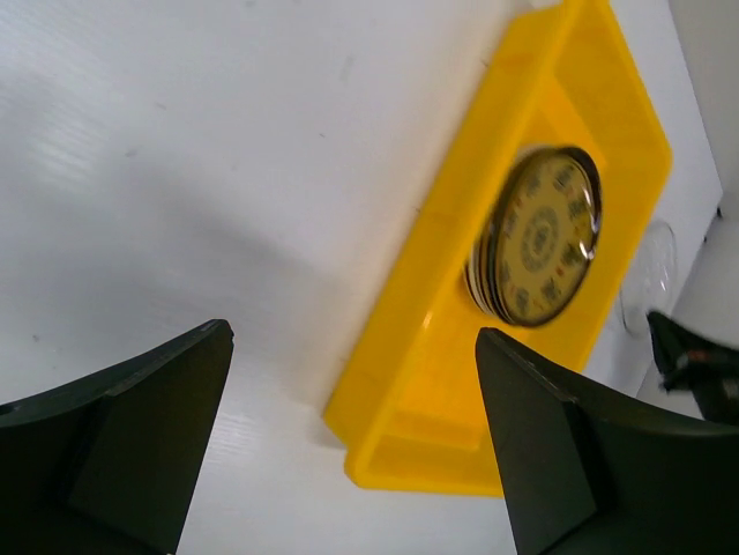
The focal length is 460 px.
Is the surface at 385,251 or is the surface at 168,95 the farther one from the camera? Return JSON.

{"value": "surface at 385,251"}

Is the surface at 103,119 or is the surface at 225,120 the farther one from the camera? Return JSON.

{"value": "surface at 225,120"}

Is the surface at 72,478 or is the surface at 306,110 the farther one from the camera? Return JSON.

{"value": "surface at 306,110"}

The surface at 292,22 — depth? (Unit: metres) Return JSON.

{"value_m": 0.243}

